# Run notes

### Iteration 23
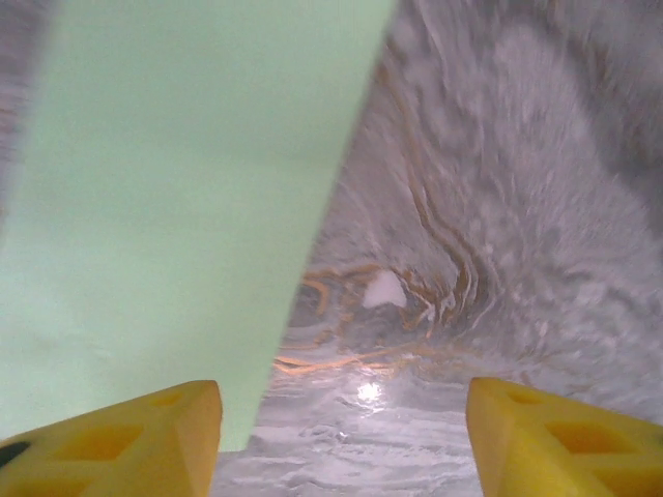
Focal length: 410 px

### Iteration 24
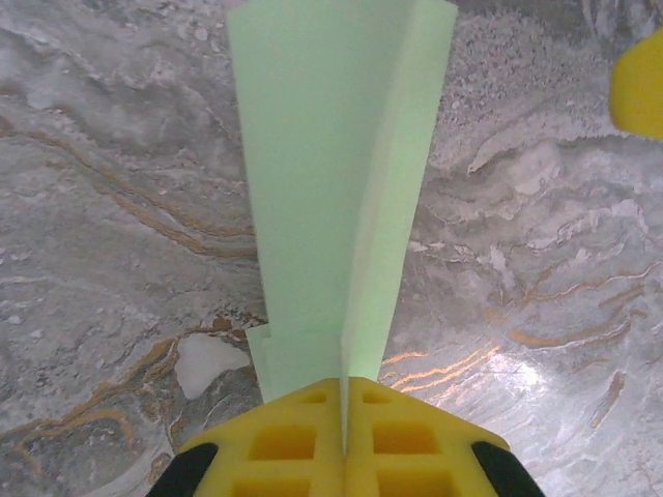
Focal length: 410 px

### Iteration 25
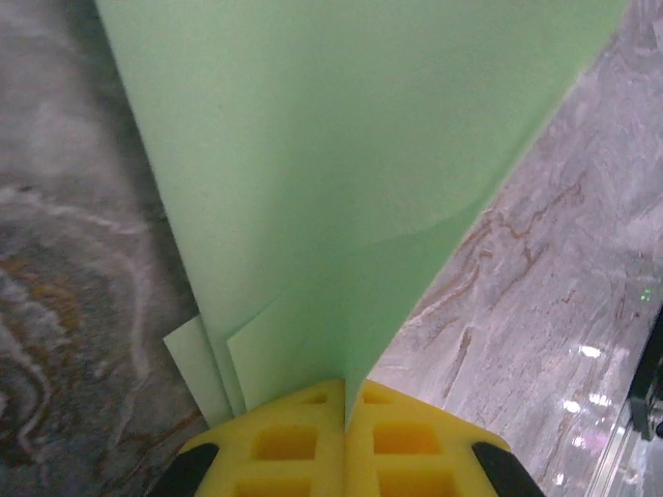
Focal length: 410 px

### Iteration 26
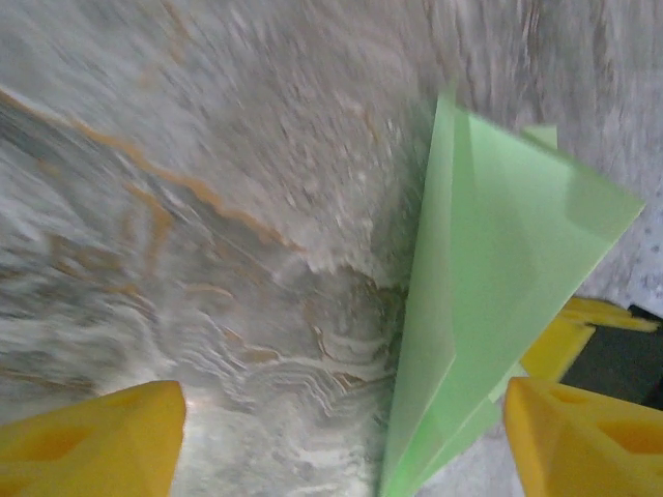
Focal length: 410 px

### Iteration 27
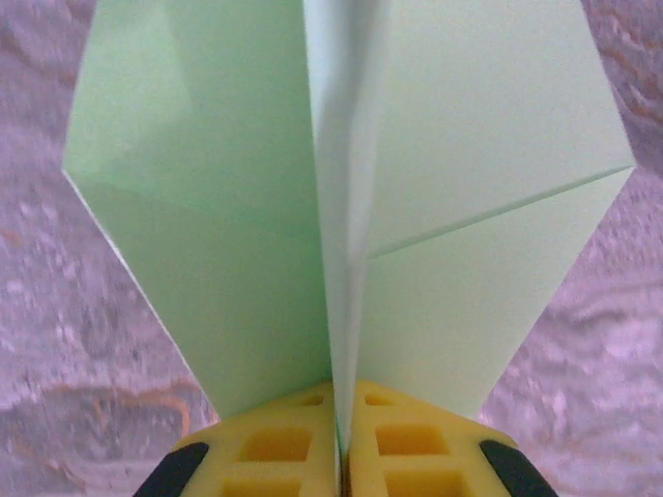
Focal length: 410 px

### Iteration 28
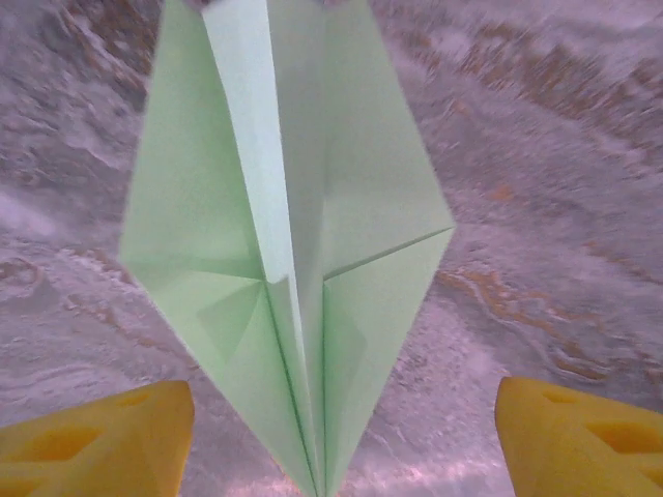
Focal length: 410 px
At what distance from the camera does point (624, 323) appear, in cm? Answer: 18.0
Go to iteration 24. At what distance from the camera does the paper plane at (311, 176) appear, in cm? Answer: 13.5
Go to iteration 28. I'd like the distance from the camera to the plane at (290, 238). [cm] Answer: 13.0
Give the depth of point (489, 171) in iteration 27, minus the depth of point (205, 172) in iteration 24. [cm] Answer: -6.1
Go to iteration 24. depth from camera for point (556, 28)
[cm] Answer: 15.5
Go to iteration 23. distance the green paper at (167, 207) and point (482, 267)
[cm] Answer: 14.4
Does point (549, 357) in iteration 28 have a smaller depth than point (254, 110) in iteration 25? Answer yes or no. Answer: No.
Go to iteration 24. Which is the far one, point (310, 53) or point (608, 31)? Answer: point (608, 31)
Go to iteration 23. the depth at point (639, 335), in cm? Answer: 25.7
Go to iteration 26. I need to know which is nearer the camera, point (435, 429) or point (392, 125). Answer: point (392, 125)
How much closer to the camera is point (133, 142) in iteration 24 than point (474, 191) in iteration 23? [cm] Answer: 6.5
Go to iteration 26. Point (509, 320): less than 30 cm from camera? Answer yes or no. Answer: Yes.
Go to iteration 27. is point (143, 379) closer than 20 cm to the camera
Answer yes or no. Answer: Yes.
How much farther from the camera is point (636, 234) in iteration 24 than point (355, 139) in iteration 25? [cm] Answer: 7.5
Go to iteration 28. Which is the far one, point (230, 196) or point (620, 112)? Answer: point (620, 112)
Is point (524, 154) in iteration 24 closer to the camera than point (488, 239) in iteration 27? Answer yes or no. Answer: No.
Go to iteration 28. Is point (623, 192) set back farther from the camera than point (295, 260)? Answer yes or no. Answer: Yes.
